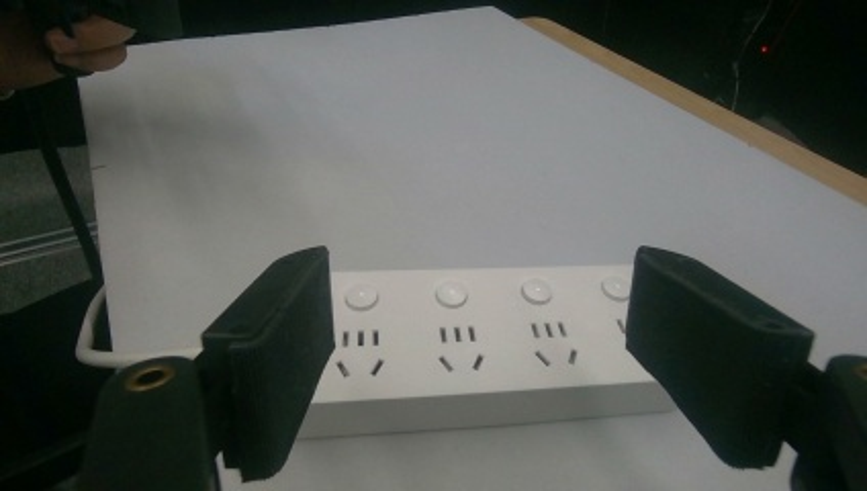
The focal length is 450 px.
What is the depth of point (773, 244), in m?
0.310
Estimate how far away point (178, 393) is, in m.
0.056
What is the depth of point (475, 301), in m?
0.209
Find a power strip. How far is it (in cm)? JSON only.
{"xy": [477, 346], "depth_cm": 19.2}
